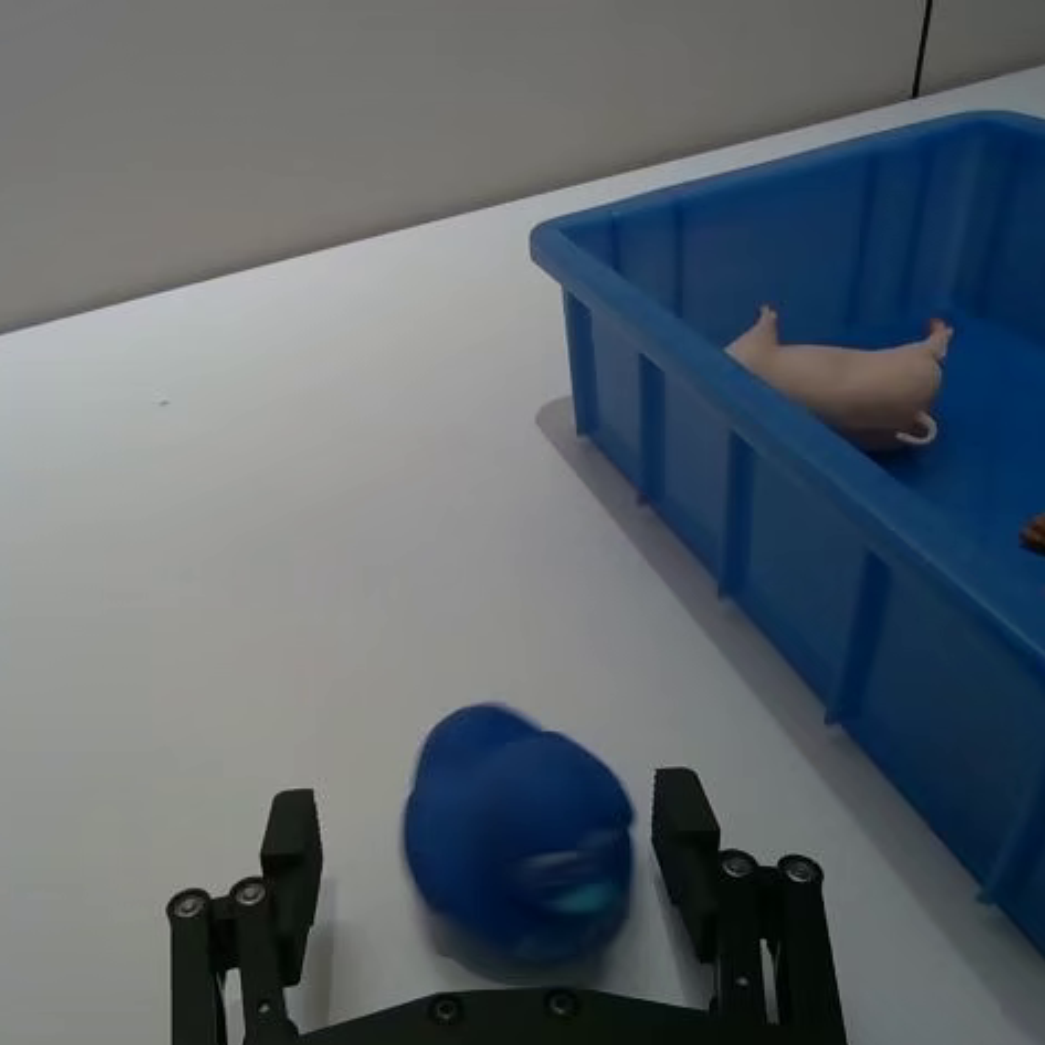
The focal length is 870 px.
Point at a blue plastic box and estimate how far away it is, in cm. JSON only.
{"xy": [1012, 668], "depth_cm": 12.5}
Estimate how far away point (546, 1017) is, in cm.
12.5
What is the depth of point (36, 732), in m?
0.232
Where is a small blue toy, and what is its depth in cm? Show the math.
Pixel: (515, 816)
Endpoints: (413, 786), (628, 894)
Span in the image = sqrt((628 - 413)**2 + (894 - 786)**2) = 241 px
Real span ~ 4.6 cm
Distance = focal length * real span / span in the image = 870 * 4.6 / 241 = 16.6 cm
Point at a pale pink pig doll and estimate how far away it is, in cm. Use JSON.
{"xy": [873, 396], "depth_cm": 24.3}
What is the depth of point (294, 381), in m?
0.371
